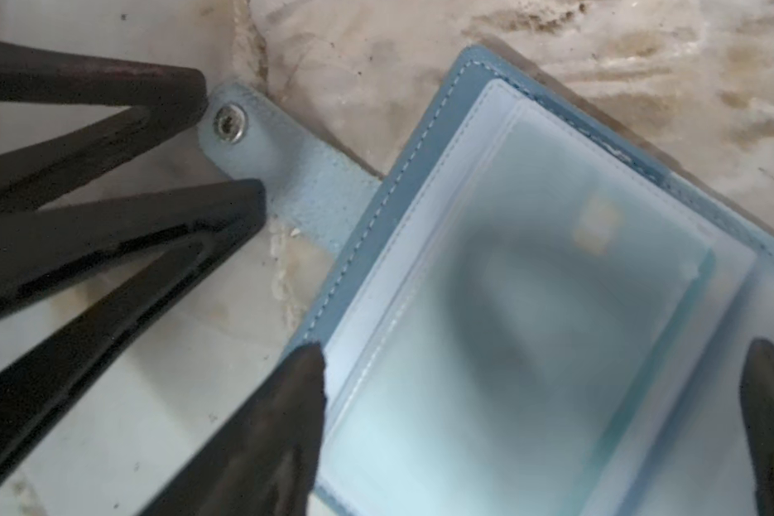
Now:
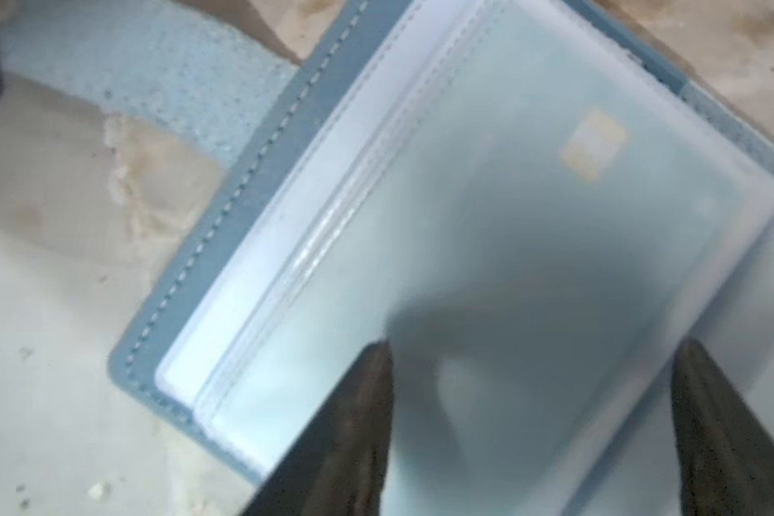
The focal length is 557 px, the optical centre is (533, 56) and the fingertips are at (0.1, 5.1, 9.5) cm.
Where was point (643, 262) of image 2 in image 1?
[644, 317]
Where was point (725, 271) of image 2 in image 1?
[714, 322]
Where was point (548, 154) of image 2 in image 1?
[563, 236]
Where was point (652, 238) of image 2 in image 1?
[650, 298]
